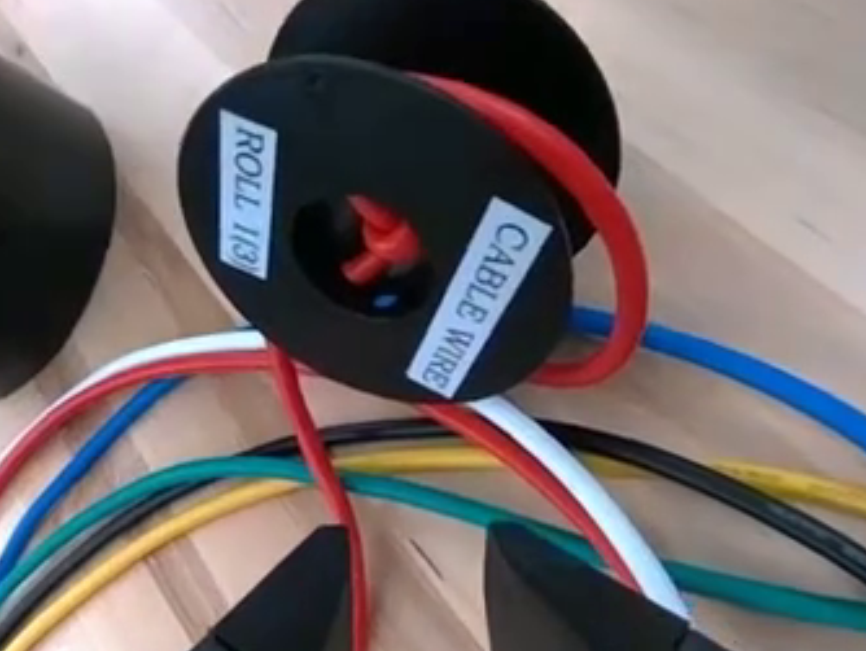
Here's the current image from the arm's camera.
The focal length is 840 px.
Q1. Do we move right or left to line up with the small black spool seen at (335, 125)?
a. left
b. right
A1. a

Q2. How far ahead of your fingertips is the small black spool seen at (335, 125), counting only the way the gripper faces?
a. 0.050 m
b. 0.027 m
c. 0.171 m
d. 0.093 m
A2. b

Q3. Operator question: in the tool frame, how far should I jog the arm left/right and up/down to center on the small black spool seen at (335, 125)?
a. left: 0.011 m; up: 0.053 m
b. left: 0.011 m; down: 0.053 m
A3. a

